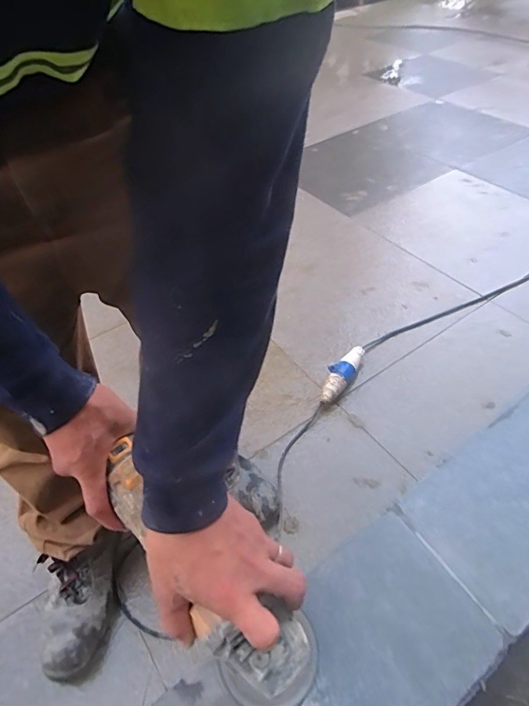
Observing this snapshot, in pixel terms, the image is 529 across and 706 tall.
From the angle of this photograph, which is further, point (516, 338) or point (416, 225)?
point (416, 225)

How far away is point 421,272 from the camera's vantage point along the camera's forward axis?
1366 millimetres

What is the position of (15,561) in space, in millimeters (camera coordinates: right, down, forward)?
(-495, 414, 861)

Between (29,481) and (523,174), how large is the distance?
74.47 inches

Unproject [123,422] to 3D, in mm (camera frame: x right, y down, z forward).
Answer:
(-129, 64, 396)

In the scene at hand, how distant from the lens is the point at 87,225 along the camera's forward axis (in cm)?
42.3

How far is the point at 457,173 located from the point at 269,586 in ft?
6.19

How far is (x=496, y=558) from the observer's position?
43.7cm

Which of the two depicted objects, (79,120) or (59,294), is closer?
(79,120)

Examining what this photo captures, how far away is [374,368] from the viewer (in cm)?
112.2

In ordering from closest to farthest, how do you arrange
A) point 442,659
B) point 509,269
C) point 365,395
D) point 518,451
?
point 442,659
point 518,451
point 365,395
point 509,269

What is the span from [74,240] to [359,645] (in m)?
0.47

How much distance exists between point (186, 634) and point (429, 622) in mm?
228

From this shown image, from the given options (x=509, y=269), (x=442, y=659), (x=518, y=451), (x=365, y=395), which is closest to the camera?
(x=442, y=659)

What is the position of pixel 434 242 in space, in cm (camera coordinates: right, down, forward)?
(58.5, -38.0, 148.8)

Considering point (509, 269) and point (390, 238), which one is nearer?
point (509, 269)

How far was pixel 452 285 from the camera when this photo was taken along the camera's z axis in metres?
1.31

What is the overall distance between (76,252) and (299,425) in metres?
0.70

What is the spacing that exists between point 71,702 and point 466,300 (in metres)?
1.29

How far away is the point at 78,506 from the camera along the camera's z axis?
2.422 feet

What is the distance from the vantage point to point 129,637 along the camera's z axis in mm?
763

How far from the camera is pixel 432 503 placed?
0.48 meters

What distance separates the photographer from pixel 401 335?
1189 mm
